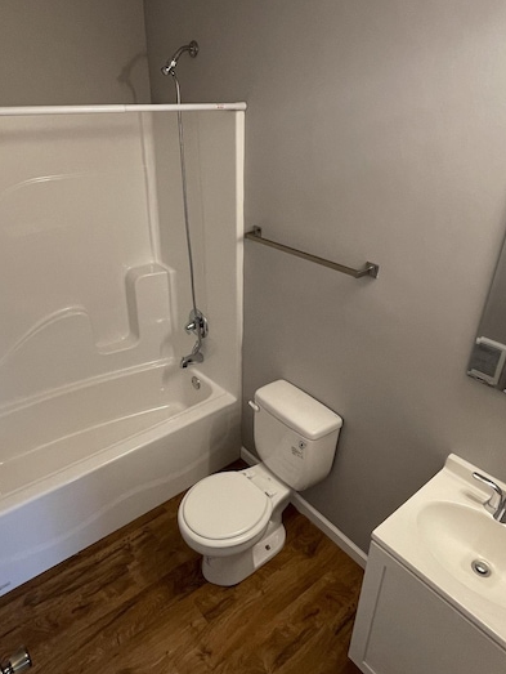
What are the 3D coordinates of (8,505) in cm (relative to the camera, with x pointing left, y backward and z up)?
(92, -173, -63)

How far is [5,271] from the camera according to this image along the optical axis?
2.18 meters

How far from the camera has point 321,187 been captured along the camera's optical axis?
1.64 meters

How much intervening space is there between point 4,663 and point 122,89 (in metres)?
2.29

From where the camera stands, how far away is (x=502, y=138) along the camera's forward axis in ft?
3.89

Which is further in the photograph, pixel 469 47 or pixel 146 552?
pixel 146 552

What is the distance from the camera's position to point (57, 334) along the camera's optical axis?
7.97 feet

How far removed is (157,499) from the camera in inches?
88.5

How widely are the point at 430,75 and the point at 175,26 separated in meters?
1.25

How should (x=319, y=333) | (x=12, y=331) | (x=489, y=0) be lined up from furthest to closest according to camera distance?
(x=12, y=331)
(x=319, y=333)
(x=489, y=0)

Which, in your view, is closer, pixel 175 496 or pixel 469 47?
pixel 469 47

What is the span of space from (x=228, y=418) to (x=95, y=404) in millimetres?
763

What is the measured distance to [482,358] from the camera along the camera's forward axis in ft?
4.52

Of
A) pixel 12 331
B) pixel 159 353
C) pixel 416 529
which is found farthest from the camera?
pixel 159 353

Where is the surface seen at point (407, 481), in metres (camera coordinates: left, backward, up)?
(-0.54, -1.74, -0.51)

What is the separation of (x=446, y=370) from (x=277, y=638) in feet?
3.81

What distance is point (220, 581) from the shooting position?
6.31 feet

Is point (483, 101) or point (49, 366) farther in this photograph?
point (49, 366)

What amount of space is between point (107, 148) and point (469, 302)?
1801 millimetres

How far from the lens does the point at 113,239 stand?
8.08ft

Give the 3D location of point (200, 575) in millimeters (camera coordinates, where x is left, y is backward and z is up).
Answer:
(224, -1970, -984)

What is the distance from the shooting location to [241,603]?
1.88 m

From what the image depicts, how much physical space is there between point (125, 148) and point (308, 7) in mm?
1190
